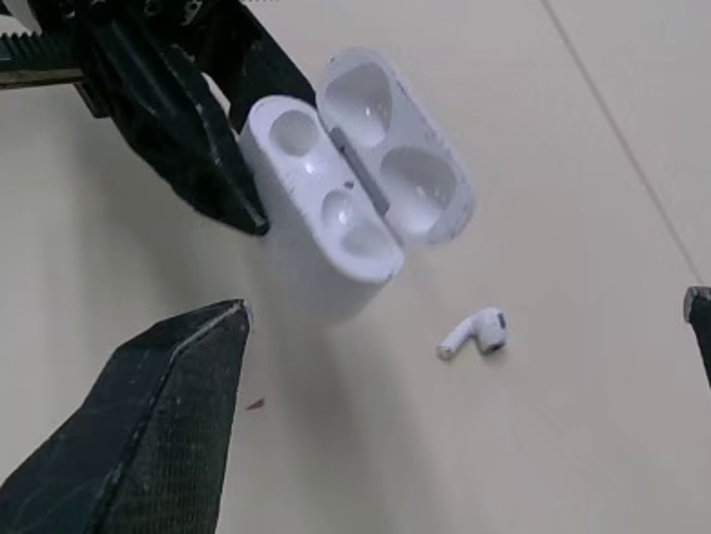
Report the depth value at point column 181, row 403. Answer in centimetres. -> 7.8
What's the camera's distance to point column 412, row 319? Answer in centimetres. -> 29.2
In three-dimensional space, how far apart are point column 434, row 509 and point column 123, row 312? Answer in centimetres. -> 13.0
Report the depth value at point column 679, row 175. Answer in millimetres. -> 398
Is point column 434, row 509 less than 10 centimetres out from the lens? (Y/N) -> N
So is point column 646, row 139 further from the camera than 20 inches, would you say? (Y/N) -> N
